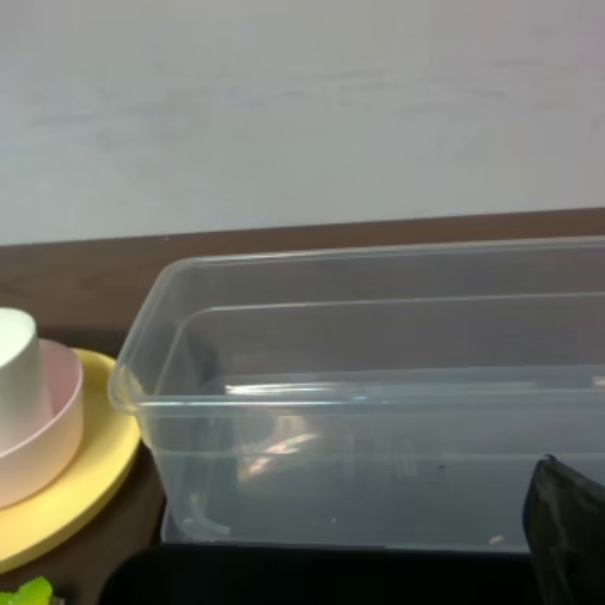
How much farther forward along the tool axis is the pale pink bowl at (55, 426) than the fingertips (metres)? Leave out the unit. 0.177
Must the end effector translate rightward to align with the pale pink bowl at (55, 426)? no
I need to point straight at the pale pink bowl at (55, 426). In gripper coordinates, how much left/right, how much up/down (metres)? left by 0.106 / down by 0.117
